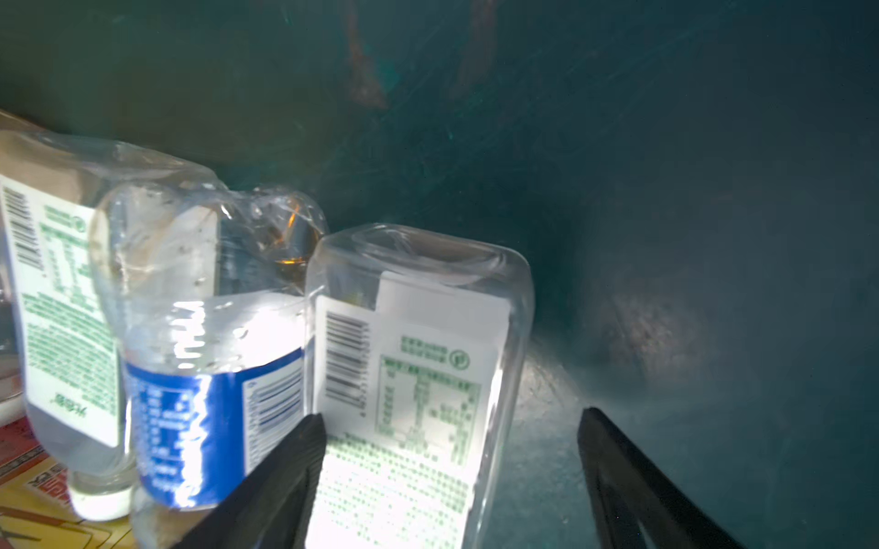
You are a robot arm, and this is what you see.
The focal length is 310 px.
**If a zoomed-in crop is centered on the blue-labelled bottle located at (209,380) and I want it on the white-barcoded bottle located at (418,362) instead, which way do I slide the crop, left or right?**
Right.

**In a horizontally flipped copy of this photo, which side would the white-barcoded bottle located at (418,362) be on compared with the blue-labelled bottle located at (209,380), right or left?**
Left.

